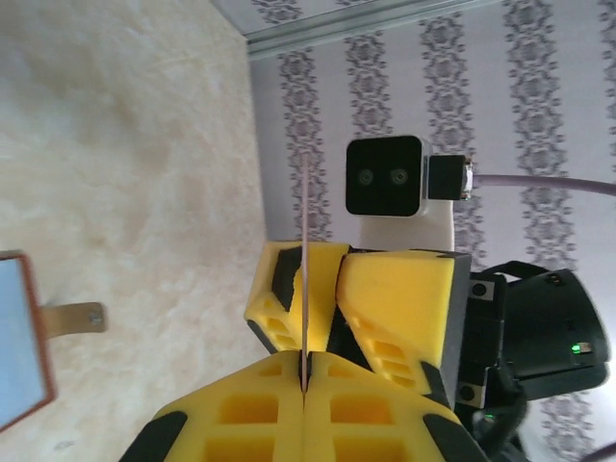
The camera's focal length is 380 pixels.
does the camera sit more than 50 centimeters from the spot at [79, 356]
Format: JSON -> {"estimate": false}
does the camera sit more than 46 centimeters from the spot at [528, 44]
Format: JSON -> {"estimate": true}
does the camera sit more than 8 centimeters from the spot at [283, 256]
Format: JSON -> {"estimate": true}
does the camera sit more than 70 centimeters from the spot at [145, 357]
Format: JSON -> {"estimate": false}
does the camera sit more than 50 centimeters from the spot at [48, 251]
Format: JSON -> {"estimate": false}
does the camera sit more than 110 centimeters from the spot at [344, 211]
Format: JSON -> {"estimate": false}
